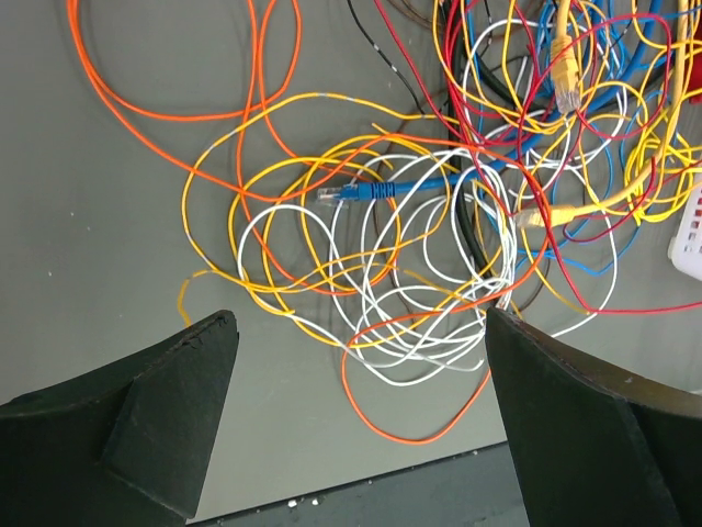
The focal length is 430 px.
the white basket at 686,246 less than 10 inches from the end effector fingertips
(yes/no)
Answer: No.
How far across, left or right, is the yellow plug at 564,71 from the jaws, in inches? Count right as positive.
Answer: +4.8
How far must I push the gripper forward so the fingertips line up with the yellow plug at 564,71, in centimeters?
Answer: 17.2
